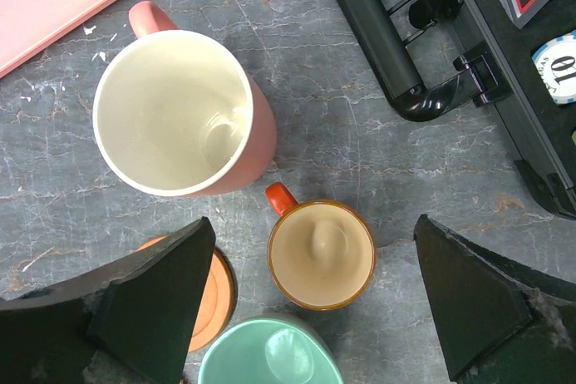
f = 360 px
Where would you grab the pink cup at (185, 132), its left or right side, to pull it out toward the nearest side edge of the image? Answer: left
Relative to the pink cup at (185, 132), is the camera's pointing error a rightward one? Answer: yes
